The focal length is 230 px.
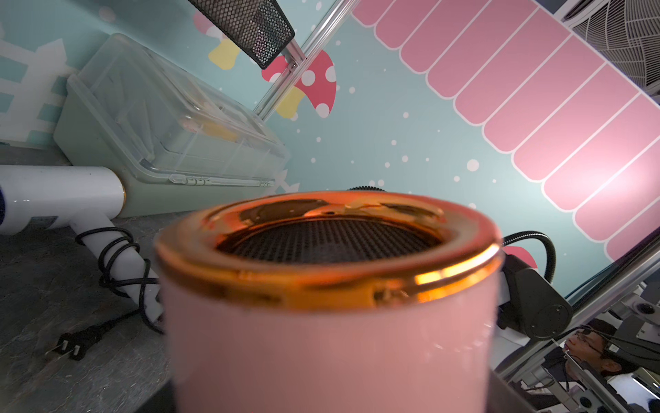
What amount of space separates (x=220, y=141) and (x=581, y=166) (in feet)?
2.835

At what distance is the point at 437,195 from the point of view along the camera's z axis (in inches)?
26.40

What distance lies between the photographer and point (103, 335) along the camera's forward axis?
0.871 feet

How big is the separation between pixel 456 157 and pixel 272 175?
21.09 inches

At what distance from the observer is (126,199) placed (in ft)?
1.167

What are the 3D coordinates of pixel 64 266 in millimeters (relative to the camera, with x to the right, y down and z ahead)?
(-330, 76, 283)

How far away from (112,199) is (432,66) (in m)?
0.770

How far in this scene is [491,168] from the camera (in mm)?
636

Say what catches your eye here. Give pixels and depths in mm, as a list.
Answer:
- white hair dryer (60,193): 277 mm

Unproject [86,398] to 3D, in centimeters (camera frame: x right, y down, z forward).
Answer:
(-24.0, 18.1, 22.4)

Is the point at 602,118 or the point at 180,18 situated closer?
the point at 180,18

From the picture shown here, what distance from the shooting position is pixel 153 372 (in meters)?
0.275

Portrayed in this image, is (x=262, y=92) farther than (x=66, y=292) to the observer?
Yes

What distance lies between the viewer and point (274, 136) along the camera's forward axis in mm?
673

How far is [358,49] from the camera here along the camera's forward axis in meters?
0.702

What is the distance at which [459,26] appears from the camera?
638 mm

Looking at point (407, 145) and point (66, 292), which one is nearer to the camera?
point (66, 292)

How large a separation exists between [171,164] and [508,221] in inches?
31.26
